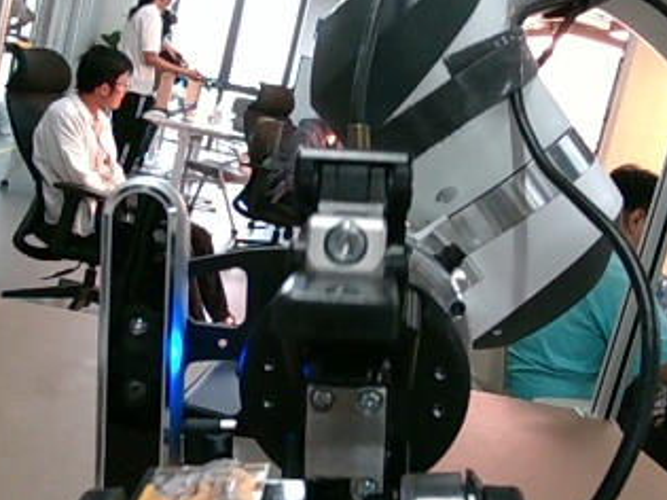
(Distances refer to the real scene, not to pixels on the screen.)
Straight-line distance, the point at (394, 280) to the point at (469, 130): 260 millimeters.
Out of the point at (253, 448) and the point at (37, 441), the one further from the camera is the point at (37, 441).
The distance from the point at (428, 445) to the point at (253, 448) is 92 millimeters.
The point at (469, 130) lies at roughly 404 millimeters from the camera.
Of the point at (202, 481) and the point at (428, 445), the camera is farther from the point at (428, 445).
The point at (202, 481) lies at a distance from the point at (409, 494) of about 37 millimeters.
